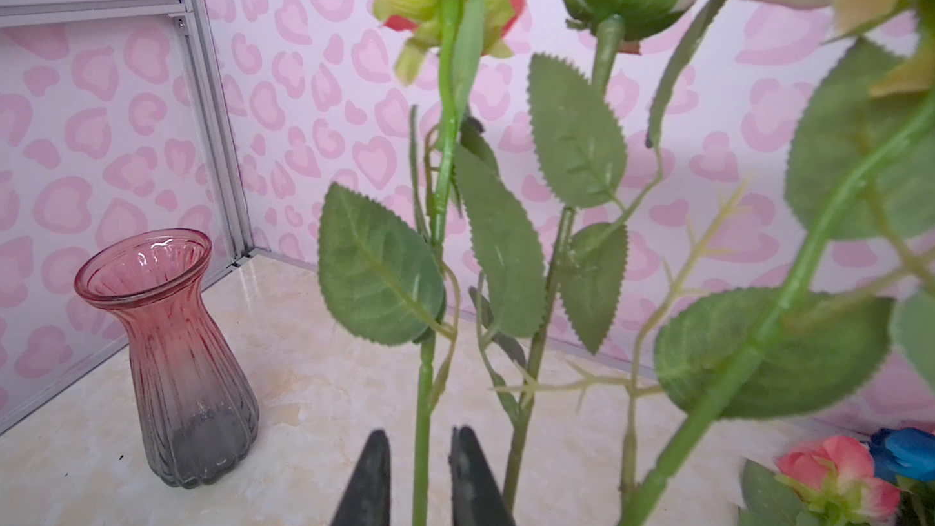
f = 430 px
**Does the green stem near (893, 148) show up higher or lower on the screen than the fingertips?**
Higher

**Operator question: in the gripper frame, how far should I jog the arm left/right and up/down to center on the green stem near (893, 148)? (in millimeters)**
Right 102 mm, then up 56 mm

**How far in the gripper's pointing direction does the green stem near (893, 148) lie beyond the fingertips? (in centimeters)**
About 2.4 cm

